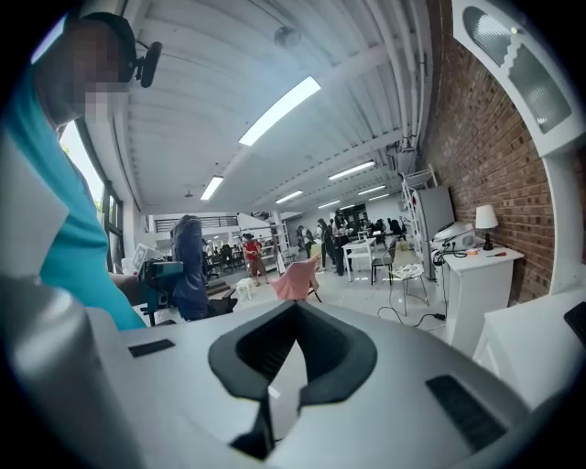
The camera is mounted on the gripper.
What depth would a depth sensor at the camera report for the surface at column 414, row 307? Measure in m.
Approximately 1.3 m.
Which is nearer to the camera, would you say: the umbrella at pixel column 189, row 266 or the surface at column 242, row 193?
The umbrella at pixel column 189, row 266.
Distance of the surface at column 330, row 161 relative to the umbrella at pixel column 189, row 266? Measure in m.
Approximately 3.7 m.
